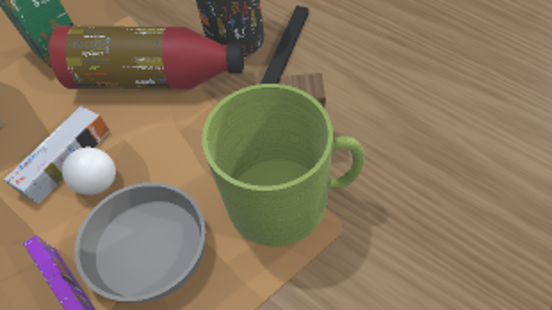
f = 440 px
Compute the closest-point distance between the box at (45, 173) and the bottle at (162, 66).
0.026 m
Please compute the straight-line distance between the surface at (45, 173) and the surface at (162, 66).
0.144 m
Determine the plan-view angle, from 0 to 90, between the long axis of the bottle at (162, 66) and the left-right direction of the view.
2 degrees
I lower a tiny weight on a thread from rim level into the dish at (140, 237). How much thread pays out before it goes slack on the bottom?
0.021 m
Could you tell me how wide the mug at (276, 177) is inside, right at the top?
0.088 m
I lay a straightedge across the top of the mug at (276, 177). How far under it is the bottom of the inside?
0.102 m
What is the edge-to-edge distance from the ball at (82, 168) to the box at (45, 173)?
0.010 m
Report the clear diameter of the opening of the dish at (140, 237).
0.098 m
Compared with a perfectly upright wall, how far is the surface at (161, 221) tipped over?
90 degrees
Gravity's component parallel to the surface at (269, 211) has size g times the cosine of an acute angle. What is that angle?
0 degrees
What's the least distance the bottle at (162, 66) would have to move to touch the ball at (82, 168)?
0.077 m
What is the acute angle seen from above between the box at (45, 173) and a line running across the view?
58 degrees
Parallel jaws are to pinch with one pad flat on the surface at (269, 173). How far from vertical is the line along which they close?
0 degrees
